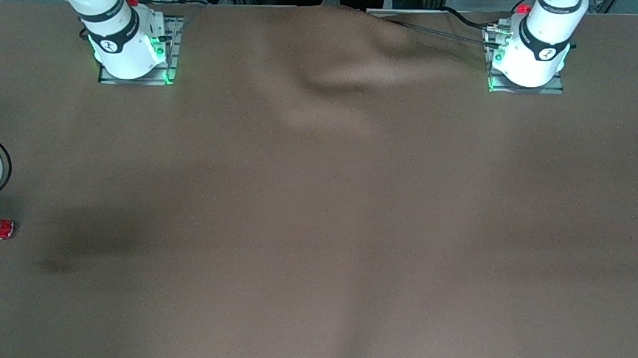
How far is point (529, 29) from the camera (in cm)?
112.2
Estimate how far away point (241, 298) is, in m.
1.07
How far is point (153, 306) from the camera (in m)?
1.06
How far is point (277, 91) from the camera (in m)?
1.23
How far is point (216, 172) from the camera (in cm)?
117.3
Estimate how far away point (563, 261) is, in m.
1.10
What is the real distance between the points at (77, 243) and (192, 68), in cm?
53.5
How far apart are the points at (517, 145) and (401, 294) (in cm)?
48.3
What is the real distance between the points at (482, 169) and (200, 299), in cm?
73.5
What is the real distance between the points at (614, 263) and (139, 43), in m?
1.25
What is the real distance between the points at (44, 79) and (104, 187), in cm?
37.5
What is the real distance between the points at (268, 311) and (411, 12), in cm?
90.1
